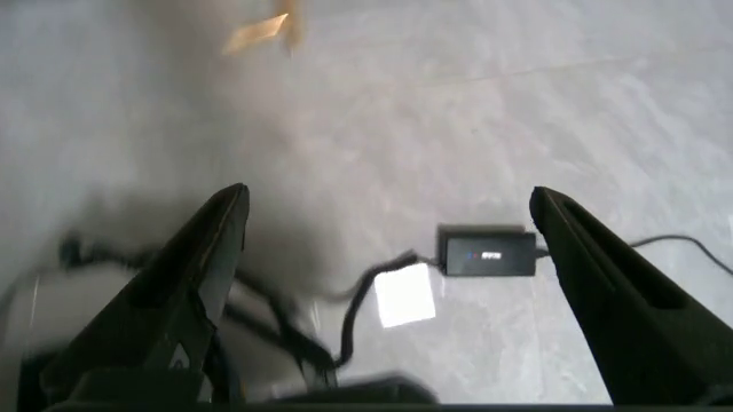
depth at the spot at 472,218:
83.7 cm.
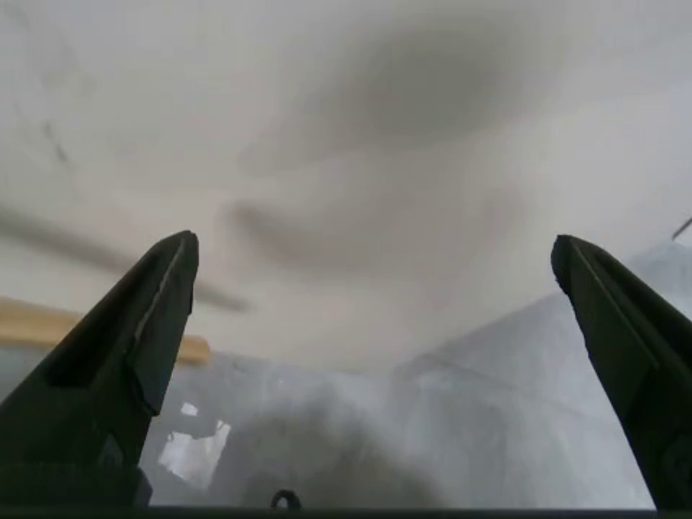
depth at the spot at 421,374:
69.2 cm.
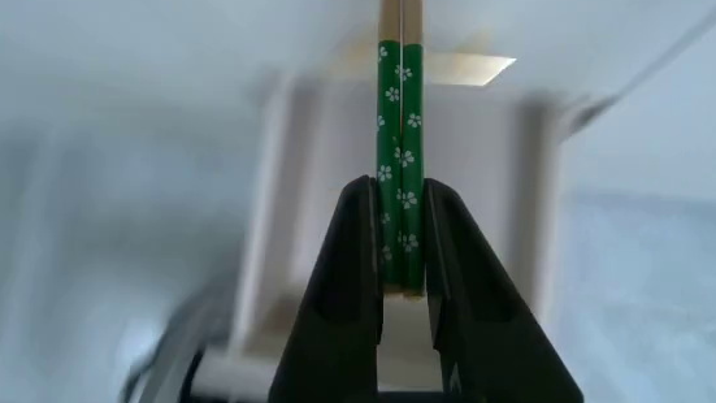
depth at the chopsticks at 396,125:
13.1 cm.
